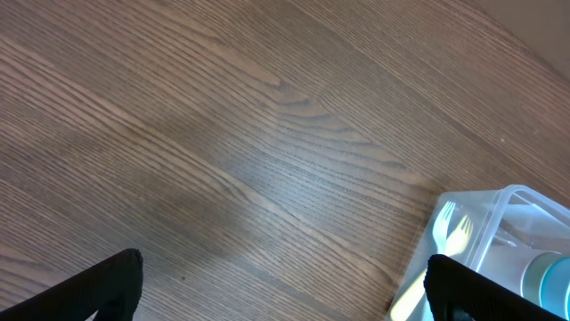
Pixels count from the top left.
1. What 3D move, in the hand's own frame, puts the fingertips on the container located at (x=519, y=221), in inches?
Go 11.1 in right, 5.7 in down and 8.2 in forward.
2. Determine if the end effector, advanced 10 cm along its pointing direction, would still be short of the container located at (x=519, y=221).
yes
